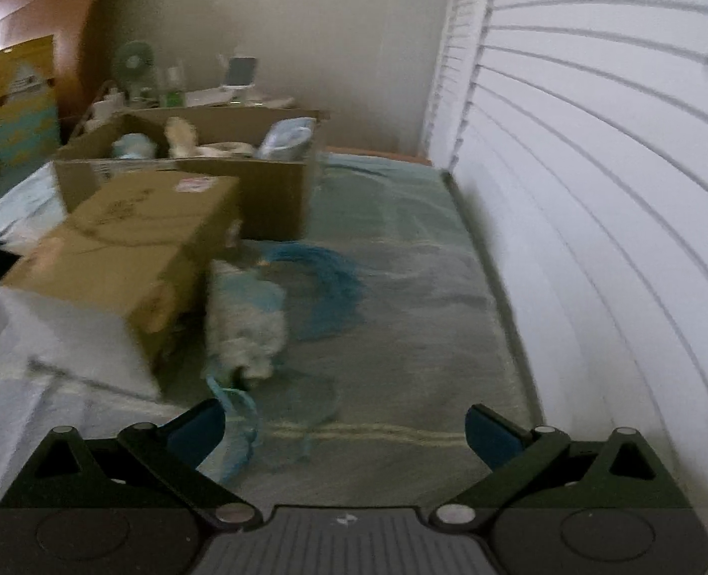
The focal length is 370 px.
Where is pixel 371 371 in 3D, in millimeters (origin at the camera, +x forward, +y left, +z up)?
(185, -9, -42)

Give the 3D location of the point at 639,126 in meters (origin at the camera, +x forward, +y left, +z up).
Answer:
(0.124, -0.132, 0.078)

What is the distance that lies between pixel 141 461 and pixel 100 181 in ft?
0.858

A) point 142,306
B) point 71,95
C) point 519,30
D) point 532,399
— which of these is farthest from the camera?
point 71,95

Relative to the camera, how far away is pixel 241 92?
0.685 meters

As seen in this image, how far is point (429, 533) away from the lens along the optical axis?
0.158ft

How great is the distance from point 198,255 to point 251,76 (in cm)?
63.7

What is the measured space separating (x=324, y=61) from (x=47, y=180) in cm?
70.1

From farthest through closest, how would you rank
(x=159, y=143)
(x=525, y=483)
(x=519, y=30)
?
1. (x=159, y=143)
2. (x=519, y=30)
3. (x=525, y=483)

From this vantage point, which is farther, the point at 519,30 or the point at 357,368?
the point at 519,30

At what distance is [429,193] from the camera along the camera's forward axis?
366mm

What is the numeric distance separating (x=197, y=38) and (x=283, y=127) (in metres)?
0.789

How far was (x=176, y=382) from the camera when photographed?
163 millimetres

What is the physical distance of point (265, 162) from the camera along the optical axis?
22.7cm

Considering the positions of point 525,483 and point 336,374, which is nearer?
point 525,483

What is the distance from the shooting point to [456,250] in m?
0.279

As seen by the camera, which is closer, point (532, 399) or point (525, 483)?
point (525, 483)

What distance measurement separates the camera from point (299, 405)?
6.53 inches

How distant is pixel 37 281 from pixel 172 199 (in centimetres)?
8.8

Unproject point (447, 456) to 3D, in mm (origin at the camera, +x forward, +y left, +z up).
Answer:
(152, -42, -75)

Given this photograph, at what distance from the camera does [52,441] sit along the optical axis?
61mm

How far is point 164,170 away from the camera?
0.756 ft

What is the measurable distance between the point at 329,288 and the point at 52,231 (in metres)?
0.168
